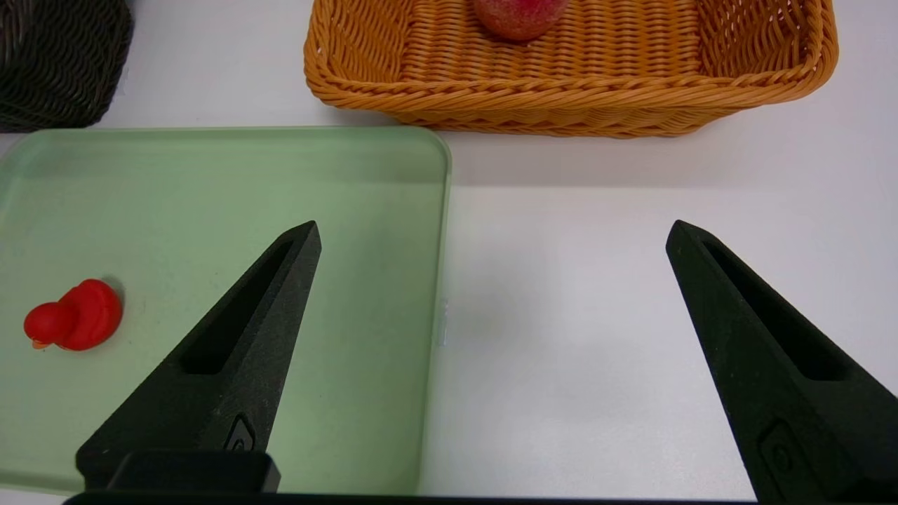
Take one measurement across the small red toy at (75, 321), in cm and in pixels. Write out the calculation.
Actual span ≈ 3.9 cm
Edge pixels: (62, 297), (90, 348)
Span in pixels = √((90 − 62)² + (348 − 297)²) = 58 px
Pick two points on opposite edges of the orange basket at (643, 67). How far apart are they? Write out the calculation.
Actual span ≈ 28.8 cm
Edge pixels: (305, 68), (833, 68)
Span in pixels = 833 − 305 = 528 px
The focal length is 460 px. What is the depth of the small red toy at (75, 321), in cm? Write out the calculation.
Depth = focal length × actual span / span in pixels = 460 × 3.9 / 58 = 30.9 cm
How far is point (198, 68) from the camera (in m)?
0.404
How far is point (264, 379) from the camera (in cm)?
8.1
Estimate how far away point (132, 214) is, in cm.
36.0
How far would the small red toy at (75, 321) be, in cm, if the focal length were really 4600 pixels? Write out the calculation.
Depth = focal length × actual span / span in pixels = 4600 × 3.9 / 58 = 309.3 cm
